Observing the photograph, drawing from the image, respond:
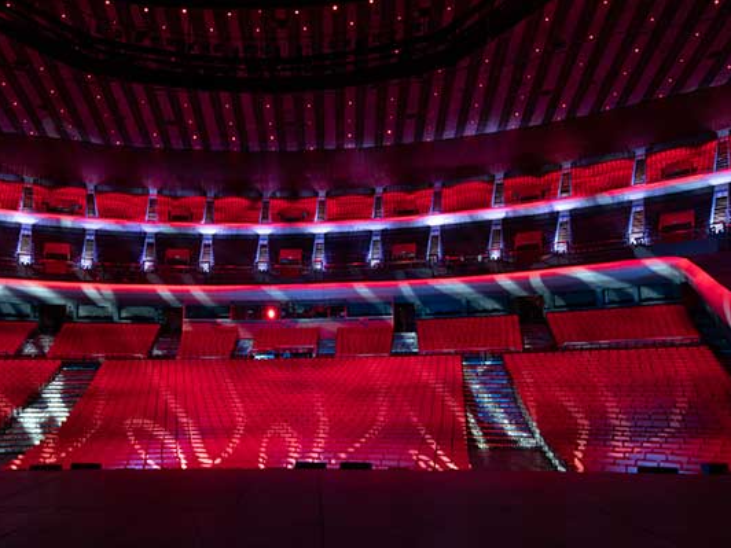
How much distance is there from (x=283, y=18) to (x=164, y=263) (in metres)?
14.9

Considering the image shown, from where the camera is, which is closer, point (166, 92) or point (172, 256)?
point (166, 92)

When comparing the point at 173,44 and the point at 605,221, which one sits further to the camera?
the point at 605,221

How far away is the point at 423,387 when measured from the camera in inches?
748

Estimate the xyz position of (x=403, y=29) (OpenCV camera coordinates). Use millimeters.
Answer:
(953, -6528, 17022)

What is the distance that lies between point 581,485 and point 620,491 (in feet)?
0.98

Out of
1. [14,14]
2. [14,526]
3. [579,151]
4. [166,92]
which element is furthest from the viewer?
[579,151]

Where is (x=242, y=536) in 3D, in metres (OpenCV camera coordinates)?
(-0.54, 1.11, 2.80)

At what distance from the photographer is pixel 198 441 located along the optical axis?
1525 centimetres

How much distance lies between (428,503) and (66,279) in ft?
74.5

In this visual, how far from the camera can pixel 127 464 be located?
44.0 ft

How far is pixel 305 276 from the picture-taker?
83.6ft

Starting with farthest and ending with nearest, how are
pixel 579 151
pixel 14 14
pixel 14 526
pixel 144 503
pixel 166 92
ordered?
pixel 579 151 → pixel 166 92 → pixel 14 14 → pixel 144 503 → pixel 14 526

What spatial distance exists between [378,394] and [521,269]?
8360 mm

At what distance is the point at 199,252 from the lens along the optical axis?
92.4ft

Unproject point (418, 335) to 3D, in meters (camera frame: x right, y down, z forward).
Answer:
(1.86, 2.28, 25.24)

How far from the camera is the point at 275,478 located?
495 centimetres

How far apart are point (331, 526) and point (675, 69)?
21019 millimetres

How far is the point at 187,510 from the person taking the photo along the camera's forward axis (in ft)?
11.0

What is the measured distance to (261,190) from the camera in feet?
91.7

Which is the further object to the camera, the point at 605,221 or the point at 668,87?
the point at 605,221

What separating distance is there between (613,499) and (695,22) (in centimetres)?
1735

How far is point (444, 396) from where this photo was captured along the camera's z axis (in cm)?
1847
